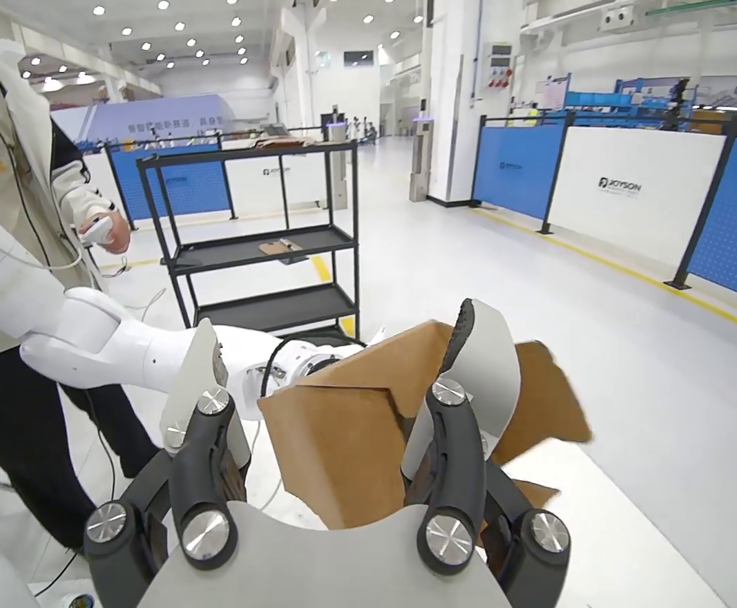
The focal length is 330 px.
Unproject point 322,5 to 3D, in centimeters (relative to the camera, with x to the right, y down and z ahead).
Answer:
(-70.6, -438.8, 476.9)

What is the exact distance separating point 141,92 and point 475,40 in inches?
192.03

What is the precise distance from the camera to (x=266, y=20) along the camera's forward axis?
16.265ft

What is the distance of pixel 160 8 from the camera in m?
4.408

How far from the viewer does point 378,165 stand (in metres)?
5.258

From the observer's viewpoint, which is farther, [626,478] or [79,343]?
[626,478]

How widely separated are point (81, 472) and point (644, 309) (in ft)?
10.095

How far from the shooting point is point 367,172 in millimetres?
5029

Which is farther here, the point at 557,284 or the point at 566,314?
the point at 557,284

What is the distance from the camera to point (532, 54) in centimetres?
527.5

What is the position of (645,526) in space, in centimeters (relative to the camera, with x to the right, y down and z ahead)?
(35.3, 28.4, 41.5)

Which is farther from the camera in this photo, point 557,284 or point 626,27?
point 626,27

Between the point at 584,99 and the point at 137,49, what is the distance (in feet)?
20.929

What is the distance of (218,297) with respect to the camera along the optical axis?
89.77 inches

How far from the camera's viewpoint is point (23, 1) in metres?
3.433

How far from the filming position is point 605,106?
3.930 meters

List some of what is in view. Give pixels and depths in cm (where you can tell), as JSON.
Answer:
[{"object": "black shelf rack", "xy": [262, 246], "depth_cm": 142.0}, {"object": "carton", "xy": [340, 439]}]

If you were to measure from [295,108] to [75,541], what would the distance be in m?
5.808
